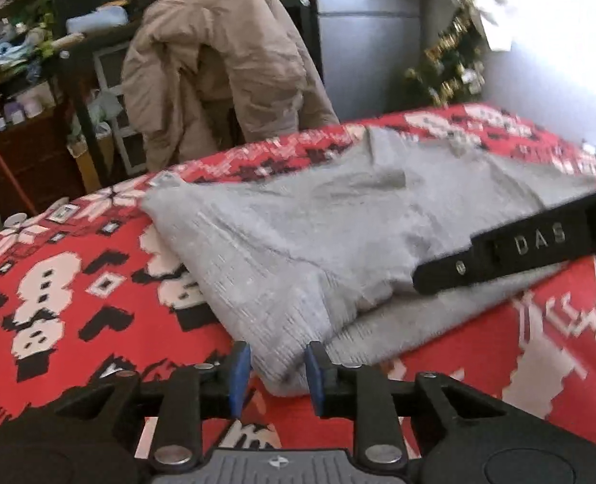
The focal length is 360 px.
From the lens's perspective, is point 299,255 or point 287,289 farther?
point 299,255

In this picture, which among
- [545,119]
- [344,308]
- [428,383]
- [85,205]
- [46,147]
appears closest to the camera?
[428,383]

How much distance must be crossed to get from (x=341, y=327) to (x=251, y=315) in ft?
0.167

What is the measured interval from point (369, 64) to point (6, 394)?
1552 mm

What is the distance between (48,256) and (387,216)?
12.28 inches

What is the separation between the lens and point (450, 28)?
1116 mm

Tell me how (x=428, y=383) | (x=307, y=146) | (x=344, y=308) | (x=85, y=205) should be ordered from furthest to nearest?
(x=307, y=146) > (x=85, y=205) > (x=344, y=308) > (x=428, y=383)

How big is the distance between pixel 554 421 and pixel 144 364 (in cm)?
23.3

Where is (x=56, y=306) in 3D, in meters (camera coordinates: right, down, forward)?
(-0.188, 0.047, 0.230)

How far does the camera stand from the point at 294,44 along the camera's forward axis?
793mm

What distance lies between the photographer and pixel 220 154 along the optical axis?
1.393ft

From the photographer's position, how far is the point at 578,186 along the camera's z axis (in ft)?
0.995

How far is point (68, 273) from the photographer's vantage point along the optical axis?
0.857 feet

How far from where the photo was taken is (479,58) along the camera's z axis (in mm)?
1114

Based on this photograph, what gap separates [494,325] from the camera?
0.189 metres

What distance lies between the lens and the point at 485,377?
162 mm

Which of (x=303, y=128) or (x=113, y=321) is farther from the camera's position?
(x=303, y=128)

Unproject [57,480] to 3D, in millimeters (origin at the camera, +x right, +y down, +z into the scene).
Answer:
(-41, 41, 41)

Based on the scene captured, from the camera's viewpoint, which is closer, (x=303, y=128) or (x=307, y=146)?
(x=307, y=146)

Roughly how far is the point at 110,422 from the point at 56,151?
5.215 ft

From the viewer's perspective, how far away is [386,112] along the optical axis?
1.503 metres

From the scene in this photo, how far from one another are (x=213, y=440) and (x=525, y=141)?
0.506 m

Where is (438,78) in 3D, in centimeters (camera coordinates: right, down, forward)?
(55.1, -64.5, 121.8)
